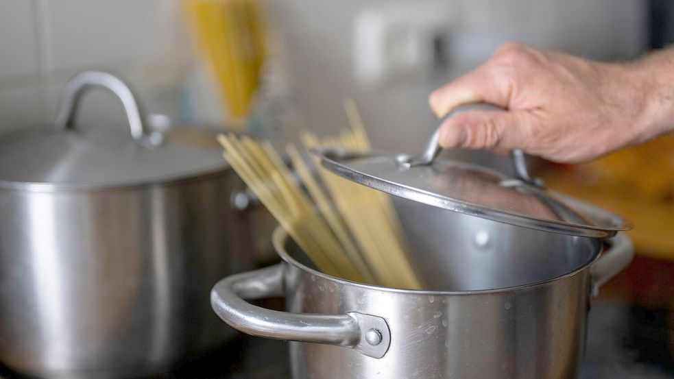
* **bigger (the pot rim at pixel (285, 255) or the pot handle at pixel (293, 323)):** the pot rim
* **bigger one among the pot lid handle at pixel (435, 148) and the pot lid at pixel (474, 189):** the pot lid
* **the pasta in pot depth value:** 813 millimetres
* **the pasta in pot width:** 86 millimetres
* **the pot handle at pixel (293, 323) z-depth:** 642 millimetres
